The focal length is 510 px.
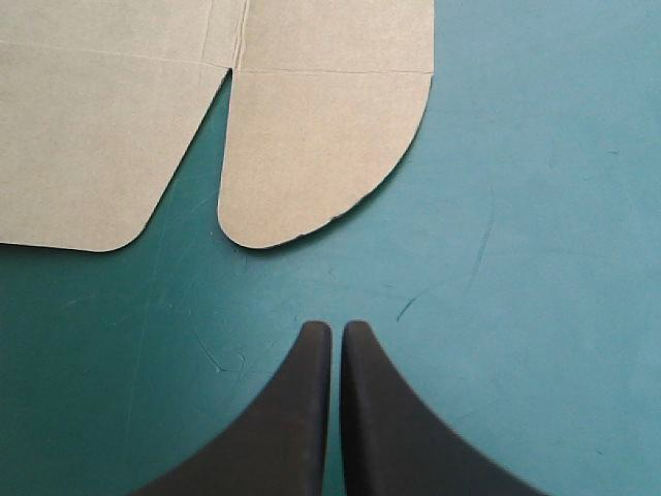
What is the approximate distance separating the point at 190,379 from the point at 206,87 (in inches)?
5.39

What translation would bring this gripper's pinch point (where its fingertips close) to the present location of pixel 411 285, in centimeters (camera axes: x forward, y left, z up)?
(9.2, -3.3, 0.6)

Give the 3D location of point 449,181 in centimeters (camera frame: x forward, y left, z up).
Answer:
(22.8, -5.4, 1.9)

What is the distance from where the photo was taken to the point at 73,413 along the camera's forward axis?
20.7 cm

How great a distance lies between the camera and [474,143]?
23.3cm

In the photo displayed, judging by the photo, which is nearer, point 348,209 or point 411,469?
point 411,469

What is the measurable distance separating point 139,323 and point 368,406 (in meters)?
0.16

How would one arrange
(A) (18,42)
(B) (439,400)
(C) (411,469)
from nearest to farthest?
(C) (411,469), (B) (439,400), (A) (18,42)

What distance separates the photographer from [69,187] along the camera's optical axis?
0.24 m

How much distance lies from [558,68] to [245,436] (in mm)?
233

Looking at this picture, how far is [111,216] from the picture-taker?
0.23m

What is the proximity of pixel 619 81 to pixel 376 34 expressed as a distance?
116 mm

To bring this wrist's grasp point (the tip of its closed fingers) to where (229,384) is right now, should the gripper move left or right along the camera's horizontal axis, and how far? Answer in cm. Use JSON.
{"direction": "left", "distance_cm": 4.1}

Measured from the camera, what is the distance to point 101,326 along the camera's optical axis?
0.713 feet

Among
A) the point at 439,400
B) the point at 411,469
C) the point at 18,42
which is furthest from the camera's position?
the point at 18,42

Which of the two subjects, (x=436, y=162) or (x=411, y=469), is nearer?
(x=411, y=469)

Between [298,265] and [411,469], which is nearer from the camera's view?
[411,469]

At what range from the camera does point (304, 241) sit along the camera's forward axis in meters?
0.22

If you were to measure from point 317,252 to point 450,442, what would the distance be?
15.2cm

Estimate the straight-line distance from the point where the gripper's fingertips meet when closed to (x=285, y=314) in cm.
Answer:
9.3

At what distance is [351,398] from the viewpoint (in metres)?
0.09

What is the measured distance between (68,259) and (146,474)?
0.319 feet

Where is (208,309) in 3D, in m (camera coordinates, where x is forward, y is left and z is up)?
(0.217, 0.051, -0.036)

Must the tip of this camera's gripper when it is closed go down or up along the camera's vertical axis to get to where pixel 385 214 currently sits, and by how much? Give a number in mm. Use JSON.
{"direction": "up", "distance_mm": 36}

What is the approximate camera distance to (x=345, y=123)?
0.24 metres

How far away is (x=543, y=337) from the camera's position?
8.02 inches

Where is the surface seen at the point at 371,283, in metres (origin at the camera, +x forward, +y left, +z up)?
(0.215, -0.018, -0.025)
